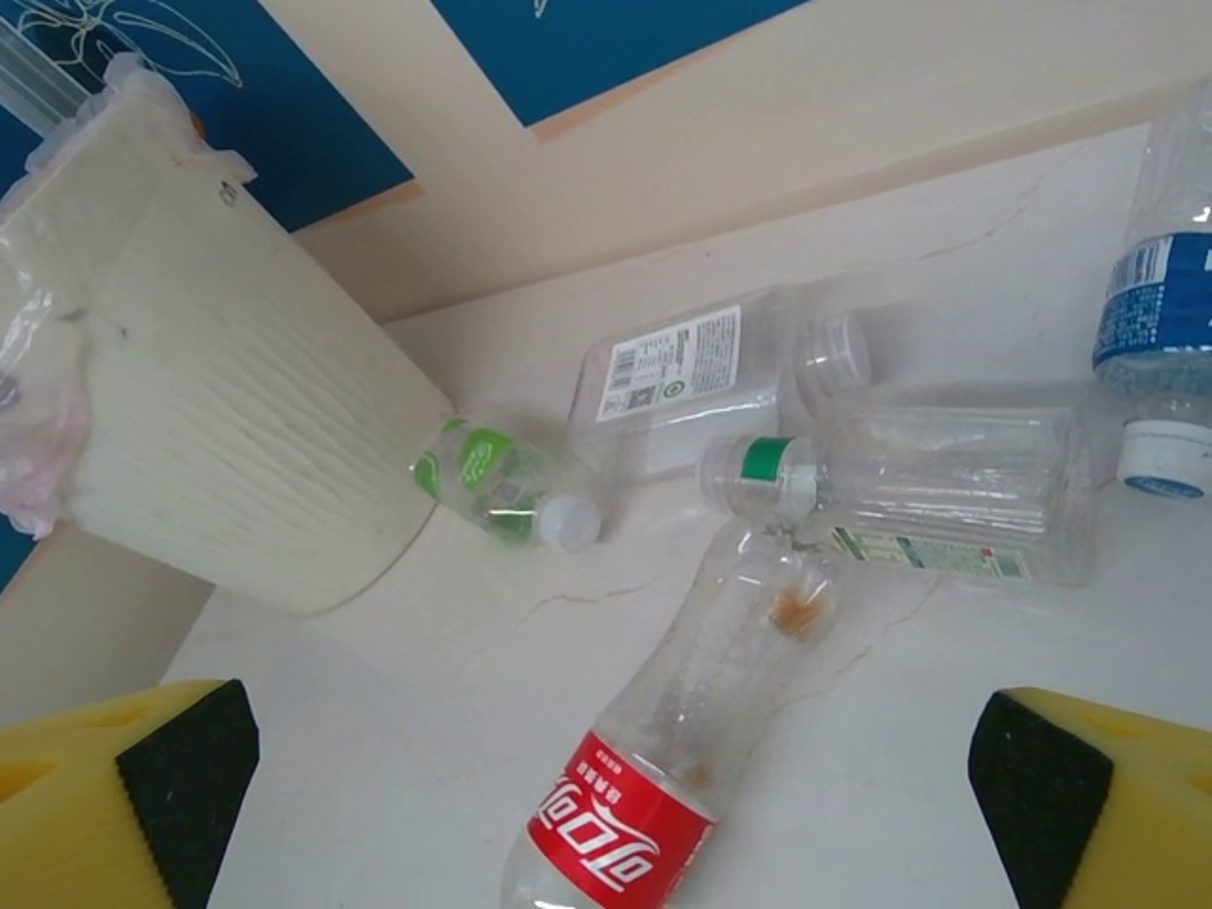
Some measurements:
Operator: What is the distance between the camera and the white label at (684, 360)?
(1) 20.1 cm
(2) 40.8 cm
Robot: (2)
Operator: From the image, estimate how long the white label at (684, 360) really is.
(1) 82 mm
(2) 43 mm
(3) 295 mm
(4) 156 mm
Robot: (1)
